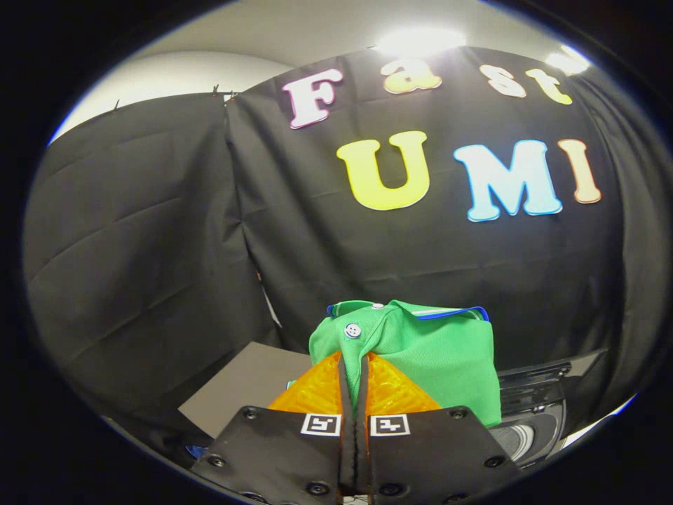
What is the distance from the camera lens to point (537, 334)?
63.6 centimetres

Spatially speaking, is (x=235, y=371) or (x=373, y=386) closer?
(x=373, y=386)

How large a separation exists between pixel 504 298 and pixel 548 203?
0.445 metres

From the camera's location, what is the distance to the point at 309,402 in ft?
0.257

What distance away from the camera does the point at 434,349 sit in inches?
4.88

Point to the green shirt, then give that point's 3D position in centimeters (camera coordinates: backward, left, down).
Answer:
[427, 358], at (-12.1, -5.6, 7.6)

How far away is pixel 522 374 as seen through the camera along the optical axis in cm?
68.2

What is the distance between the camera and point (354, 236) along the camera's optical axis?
84.5cm

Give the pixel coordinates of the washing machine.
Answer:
(535,414)

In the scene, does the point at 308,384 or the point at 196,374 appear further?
the point at 196,374

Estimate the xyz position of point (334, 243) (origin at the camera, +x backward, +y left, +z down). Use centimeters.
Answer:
(-87.0, 0.7, -4.1)

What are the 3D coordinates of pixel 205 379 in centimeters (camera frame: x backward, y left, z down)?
(-70.8, 57.9, 60.1)

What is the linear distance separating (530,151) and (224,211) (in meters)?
1.187

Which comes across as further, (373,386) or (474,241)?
(474,241)

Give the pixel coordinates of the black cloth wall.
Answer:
(150, 245)

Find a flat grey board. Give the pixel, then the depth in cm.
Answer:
(241,386), 34.9 cm

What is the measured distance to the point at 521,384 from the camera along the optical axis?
64.9 centimetres

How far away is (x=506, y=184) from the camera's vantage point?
0.582m

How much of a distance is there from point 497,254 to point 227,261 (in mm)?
1015

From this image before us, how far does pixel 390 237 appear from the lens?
80.7 centimetres

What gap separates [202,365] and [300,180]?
94.2 centimetres
